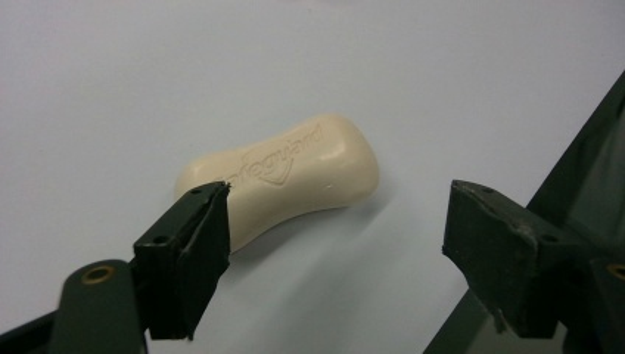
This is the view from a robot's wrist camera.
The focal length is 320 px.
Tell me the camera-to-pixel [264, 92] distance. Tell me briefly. Depth: 21.3 centimetres.
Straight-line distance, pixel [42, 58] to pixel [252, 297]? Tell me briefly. Roughly 26.8 centimetres.
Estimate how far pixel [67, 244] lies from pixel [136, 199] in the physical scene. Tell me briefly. My estimate is 3.9 centimetres.
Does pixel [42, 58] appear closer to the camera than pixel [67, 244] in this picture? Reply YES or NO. NO
